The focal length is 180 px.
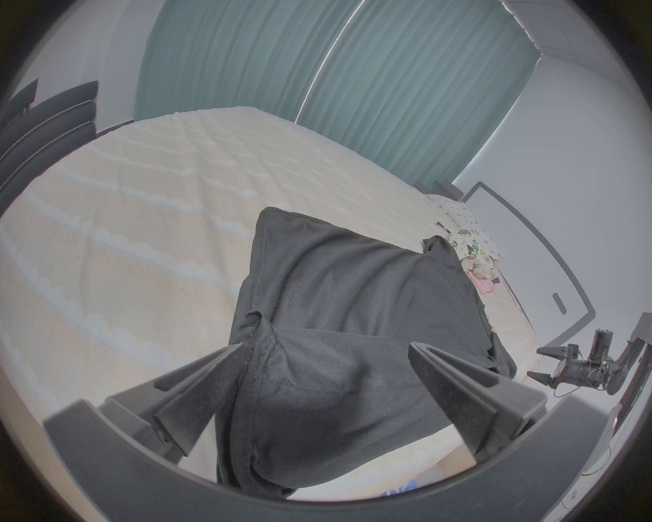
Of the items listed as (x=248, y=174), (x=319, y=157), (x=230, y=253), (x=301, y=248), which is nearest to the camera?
(x=230, y=253)

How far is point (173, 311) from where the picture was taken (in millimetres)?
107

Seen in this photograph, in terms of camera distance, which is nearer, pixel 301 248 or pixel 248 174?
pixel 301 248

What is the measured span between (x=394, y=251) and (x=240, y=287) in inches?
10.19

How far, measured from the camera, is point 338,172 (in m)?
0.514

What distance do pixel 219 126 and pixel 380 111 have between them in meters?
1.384

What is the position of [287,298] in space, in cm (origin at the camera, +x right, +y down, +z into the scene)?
(-3.4, 3.4, 15.4)

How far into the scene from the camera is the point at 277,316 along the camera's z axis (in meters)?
0.141

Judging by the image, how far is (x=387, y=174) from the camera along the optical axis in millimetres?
1036

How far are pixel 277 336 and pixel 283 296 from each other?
0.130ft

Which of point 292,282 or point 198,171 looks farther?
point 198,171

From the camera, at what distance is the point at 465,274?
1.448 ft

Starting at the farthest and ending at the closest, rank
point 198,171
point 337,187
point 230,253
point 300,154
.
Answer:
point 300,154 > point 337,187 > point 198,171 > point 230,253

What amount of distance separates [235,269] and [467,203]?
1966mm

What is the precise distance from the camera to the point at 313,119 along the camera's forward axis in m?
1.226

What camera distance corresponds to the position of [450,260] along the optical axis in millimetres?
457

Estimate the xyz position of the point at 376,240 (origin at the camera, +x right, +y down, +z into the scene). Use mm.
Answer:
(90, -37, 304)

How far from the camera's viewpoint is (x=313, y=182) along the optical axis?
372 mm

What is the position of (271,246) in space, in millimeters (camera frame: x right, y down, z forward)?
(-58, -15, 187)

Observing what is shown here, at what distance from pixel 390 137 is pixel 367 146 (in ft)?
0.752

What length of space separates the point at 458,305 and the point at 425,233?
0.303 m

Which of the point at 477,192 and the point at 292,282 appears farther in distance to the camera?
the point at 477,192

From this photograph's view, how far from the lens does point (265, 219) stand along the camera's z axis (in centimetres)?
20.7
